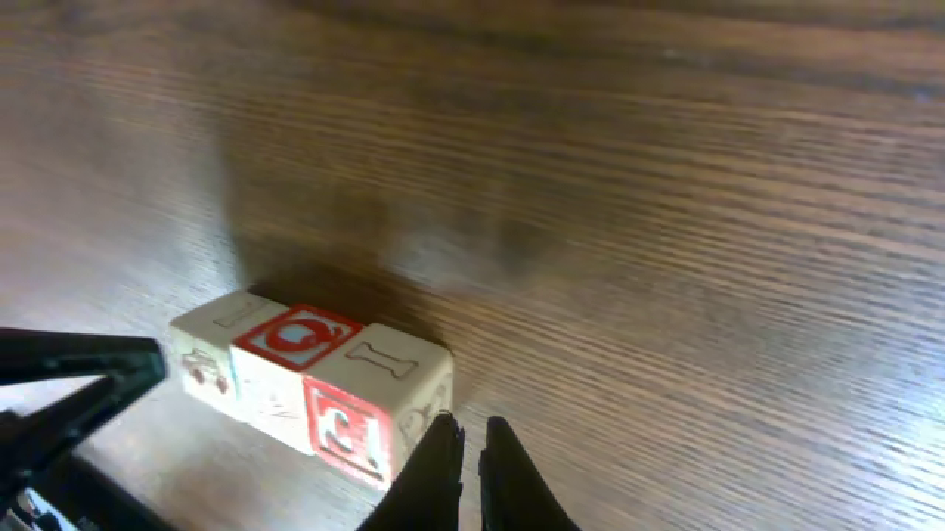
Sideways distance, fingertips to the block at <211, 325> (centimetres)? 8.3 centimeters to the left
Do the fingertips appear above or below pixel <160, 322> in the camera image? below
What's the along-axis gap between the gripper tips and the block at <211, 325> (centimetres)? 5.9 centimeters
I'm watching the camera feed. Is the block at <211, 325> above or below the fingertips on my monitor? above
